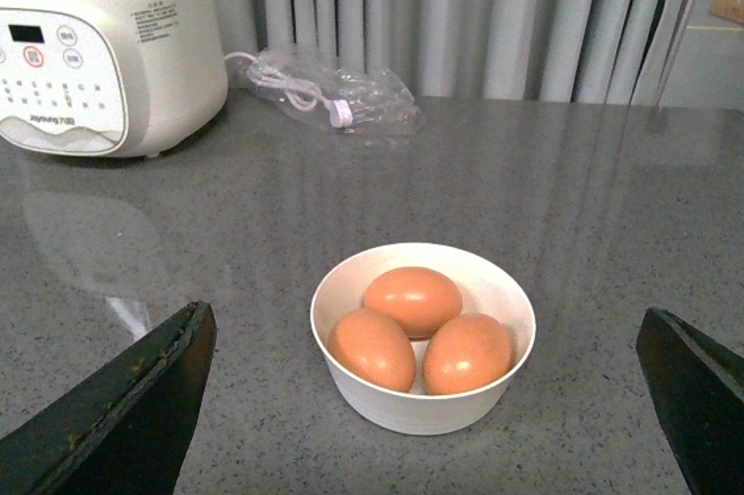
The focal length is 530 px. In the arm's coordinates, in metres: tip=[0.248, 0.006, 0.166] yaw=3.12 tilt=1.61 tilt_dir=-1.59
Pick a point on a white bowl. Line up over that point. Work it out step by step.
White bowl: at (489, 290)
Where the gripper would land: below the image
Gap right in the image ≈ 0.055 m
Gap up in the image ≈ 0.172 m
Image right, in the arm's axes = (cos(yaw), sin(yaw)) = (cos(3.12), sin(3.12)) = (-1.000, 0.022)
Image up, in the arm's axes = (-sin(yaw), cos(yaw)) = (-0.022, -1.000)
Move = gap right * image right + gap up * image up = 0.055 * (-1.000, 0.022) + 0.172 * (-0.022, -1.000) = (-0.059, -0.171) m
New position = tip + move = (0.248, 0.006) + (-0.059, -0.171) = (0.189, -0.165) m
Length of the move = sqrt((-0.059)^2 + (-0.171)^2) = 0.181 m
Lined up already (within 0.02 m)? 0.181 >= 0.02, so no
